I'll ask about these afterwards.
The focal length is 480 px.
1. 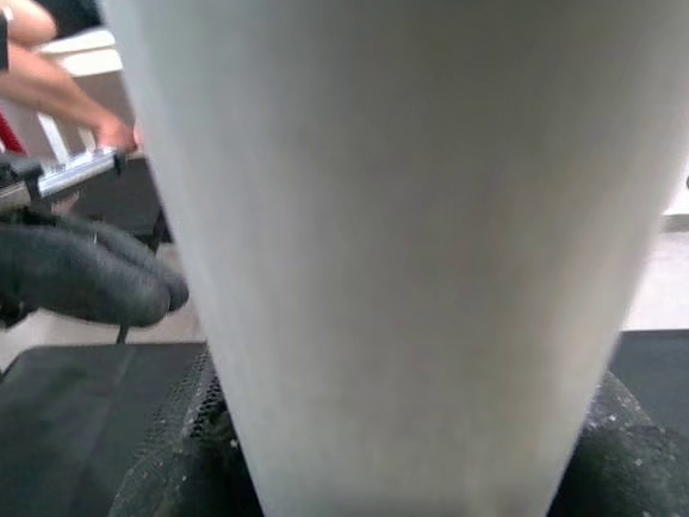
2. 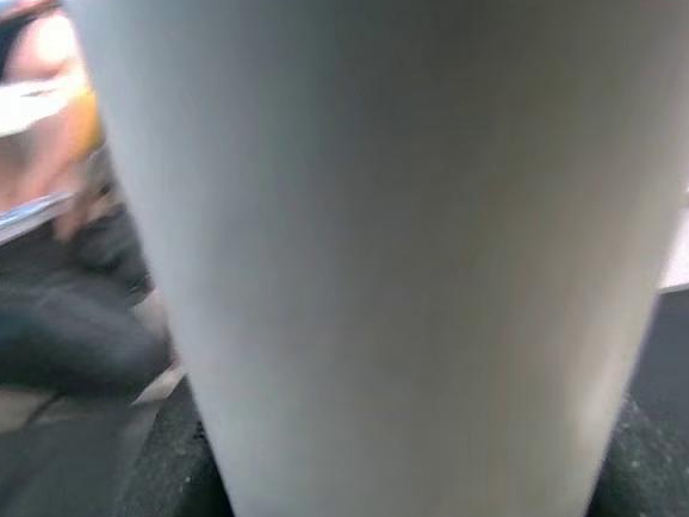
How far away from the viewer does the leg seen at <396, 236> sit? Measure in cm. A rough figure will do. 4 centimeters
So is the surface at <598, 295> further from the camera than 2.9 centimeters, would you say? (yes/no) yes
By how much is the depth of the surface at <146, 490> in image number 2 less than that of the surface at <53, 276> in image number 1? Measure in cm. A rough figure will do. 10 centimeters
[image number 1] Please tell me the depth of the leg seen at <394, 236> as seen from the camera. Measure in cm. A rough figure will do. 4 centimeters
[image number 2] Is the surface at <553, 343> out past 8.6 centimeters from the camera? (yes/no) no
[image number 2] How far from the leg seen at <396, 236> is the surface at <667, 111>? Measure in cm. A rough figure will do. 3 centimeters
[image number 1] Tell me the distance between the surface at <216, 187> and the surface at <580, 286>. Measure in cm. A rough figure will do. 4 centimeters
